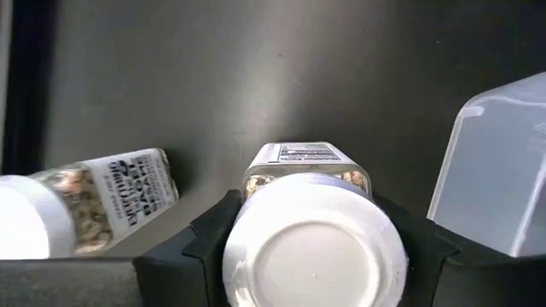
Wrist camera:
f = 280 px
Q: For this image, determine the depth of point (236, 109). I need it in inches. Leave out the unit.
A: 7.7
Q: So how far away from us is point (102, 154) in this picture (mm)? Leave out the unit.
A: 206
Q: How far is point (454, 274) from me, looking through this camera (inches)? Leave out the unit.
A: 2.2
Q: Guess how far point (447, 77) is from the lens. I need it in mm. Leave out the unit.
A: 183
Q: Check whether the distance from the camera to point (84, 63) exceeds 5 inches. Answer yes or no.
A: yes
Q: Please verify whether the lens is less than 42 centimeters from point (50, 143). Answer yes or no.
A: yes
